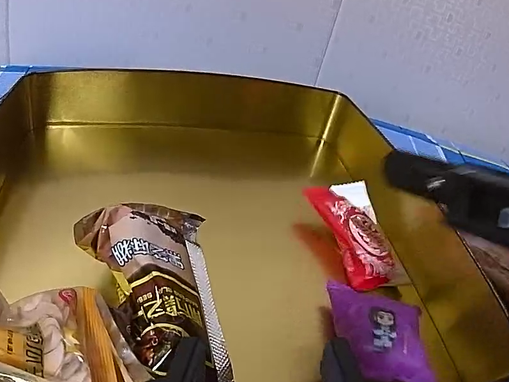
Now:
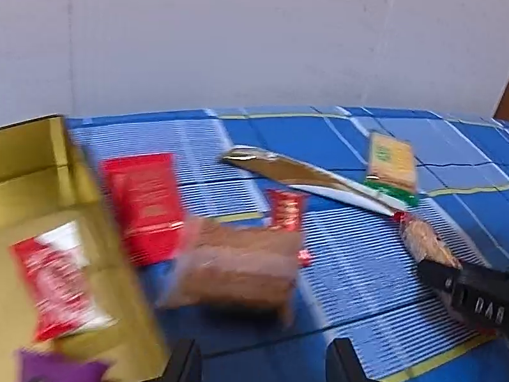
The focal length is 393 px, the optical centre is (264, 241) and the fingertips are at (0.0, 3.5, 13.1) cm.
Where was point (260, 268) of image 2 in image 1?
out of view
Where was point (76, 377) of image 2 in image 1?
[413, 316]
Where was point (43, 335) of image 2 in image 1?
[367, 281]
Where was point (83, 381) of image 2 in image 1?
[416, 321]
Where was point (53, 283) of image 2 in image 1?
[363, 235]
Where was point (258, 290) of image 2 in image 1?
out of view
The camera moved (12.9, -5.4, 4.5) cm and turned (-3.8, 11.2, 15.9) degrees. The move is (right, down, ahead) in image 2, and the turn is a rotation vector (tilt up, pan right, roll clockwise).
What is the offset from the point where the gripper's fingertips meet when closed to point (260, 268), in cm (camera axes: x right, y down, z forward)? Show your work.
In image 1: out of view, so can't triangulate
Depth: about 22.7 cm
Right of the camera = (x - centre x) * depth / focal length = (260 - 264) * 22.7 / 393 = -0.2 cm
Down from the camera = (y - centre y) * depth / focal length = (268 - 241) * 22.7 / 393 = 1.6 cm
From the fingertips = (right, down, depth) - fingertips = (-0.2, 1.6, 22.7) - (0.0, 3.5, 13.1) = (-0.2, -1.9, 9.6) cm
Between the fingers? no
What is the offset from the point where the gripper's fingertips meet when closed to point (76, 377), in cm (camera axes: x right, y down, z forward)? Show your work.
In image 1: (413, 316)
Lens distortion: too large to triangulate
Depth: about 15.6 cm
Right of the camera: about -8.6 cm
Down from the camera: about 6.2 cm
From the fingertips = (right, down, depth) - fingertips = (-8.6, 6.2, 15.6) - (0.0, 3.5, 13.1) = (-8.6, 2.7, 2.5) cm
Between the fingers? no
